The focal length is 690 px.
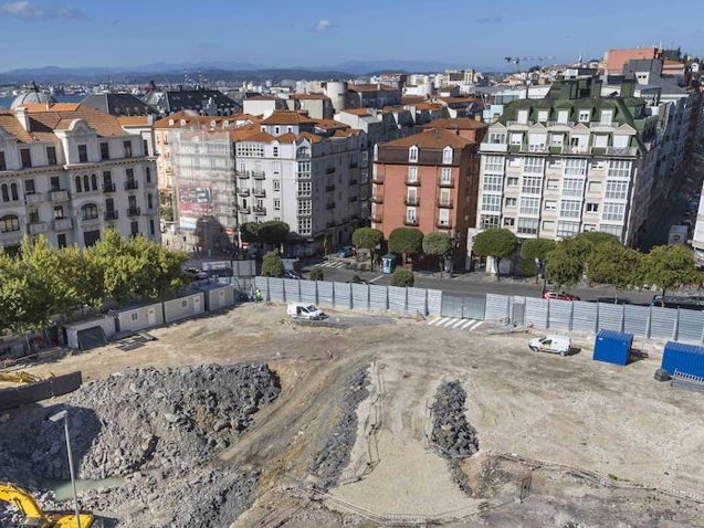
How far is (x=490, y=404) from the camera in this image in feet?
156

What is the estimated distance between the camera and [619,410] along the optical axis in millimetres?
47437

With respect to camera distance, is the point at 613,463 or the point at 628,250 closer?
the point at 613,463

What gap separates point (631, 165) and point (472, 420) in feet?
161

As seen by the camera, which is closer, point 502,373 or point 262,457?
point 262,457

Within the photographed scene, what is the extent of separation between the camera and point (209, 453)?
4431 cm

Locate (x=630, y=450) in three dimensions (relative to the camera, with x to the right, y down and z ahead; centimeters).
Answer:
(1608, 1110, 4259)

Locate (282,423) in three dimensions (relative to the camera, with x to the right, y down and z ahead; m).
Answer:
(-4.90, 11.15, 47.01)

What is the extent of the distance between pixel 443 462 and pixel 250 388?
54.6 feet

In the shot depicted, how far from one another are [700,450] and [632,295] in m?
41.7

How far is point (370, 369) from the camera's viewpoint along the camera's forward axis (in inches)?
2067

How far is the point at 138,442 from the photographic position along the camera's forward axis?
145 feet

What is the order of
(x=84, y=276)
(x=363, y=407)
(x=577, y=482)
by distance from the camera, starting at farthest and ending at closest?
(x=84, y=276) → (x=363, y=407) → (x=577, y=482)

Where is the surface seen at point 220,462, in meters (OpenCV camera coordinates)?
(-8.54, 12.90, 43.05)

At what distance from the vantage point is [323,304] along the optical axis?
7193 centimetres

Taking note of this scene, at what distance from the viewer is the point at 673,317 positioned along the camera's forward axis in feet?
191

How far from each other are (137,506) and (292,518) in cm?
1036

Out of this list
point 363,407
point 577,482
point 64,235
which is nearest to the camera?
point 577,482

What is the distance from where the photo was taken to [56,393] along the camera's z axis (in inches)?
1899

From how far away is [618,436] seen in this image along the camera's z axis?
4410 cm

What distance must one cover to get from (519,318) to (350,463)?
29649mm

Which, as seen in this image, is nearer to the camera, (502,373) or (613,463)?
(613,463)

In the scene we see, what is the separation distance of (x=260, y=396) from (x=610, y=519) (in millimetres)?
25122
